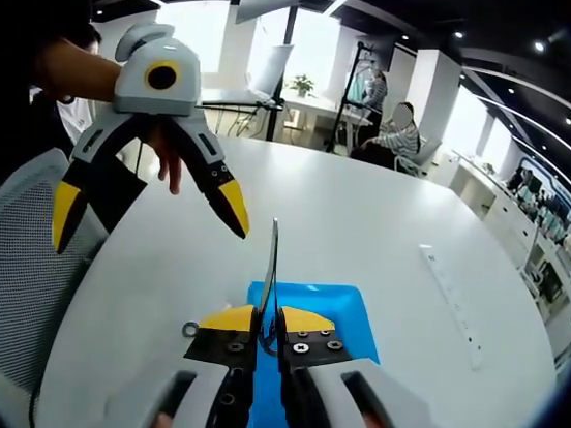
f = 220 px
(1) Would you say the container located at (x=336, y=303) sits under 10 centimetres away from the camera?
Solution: No
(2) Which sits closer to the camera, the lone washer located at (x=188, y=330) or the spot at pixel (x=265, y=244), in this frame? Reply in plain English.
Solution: Between the lone washer located at (x=188, y=330) and the spot at pixel (x=265, y=244), the one more in the foreground is the lone washer located at (x=188, y=330).
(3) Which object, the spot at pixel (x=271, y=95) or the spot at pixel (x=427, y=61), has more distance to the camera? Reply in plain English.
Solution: Of the spot at pixel (x=271, y=95) and the spot at pixel (x=427, y=61), the more distant from the viewpoint is the spot at pixel (x=427, y=61).
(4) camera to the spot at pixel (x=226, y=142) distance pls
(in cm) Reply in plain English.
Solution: The spot at pixel (x=226, y=142) has a depth from the camera of 62.6 centimetres.
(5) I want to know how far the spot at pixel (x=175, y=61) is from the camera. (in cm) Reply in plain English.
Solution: The spot at pixel (x=175, y=61) lies at roughly 11.7 centimetres from the camera.
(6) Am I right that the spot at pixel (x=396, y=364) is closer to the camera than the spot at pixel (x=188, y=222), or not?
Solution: Yes
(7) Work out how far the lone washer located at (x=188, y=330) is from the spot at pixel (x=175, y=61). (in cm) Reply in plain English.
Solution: The distance separating the lone washer located at (x=188, y=330) and the spot at pixel (x=175, y=61) is roughly 24.8 centimetres.
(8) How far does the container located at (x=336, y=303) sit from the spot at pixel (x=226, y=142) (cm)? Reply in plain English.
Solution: Taking depth into account, the spot at pixel (x=226, y=142) and the container located at (x=336, y=303) are 56.3 centimetres apart.
